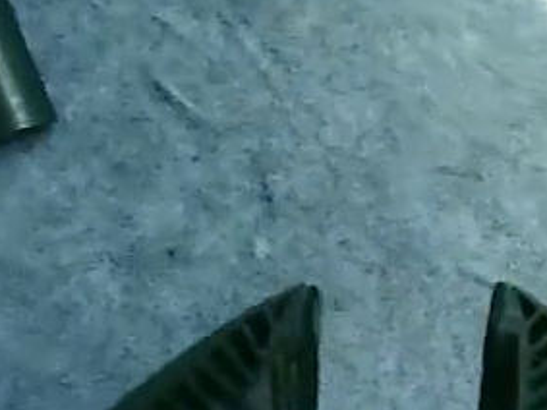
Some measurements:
(1) Is the surface at (261, 33) out past 100 millimeters from the camera? True or false?
Solution: True
(2) What's the distance from my viewpoint to the surface at (113, 376), in millimetres?
Solution: Its depth is about 221 millimeters.
(3) Compute the depth of the surface at (64, 287) in camera coordinates. In millimetres, please.
Solution: Somewhere near 219 millimeters.
(4) Depth reading at the surface at (451, 314), in millimetres?
Solution: Maybe 224 millimeters.
(5) Need depth of the surface at (198, 265) from the camera. In millimetres, please.
Solution: I'd say 220 millimeters.
